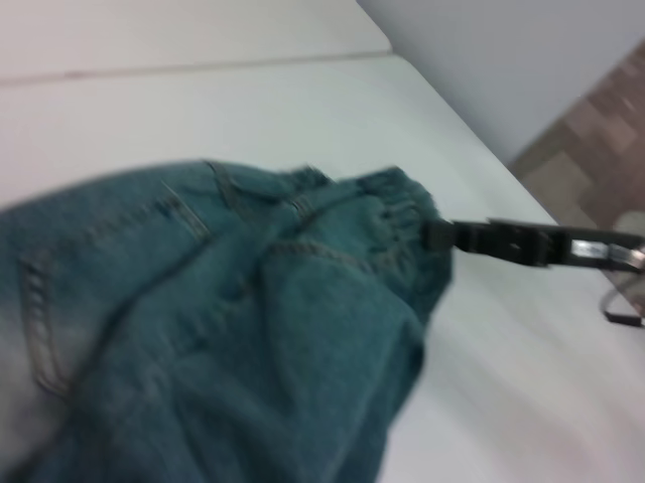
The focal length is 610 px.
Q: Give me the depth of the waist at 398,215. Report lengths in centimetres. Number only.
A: 40.4
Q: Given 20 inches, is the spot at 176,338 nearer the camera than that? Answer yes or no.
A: yes
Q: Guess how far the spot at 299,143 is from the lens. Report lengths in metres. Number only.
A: 0.506
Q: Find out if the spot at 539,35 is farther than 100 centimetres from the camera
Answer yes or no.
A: no
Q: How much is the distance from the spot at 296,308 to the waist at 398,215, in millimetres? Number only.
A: 122
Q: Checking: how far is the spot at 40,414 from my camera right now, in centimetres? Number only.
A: 26.0
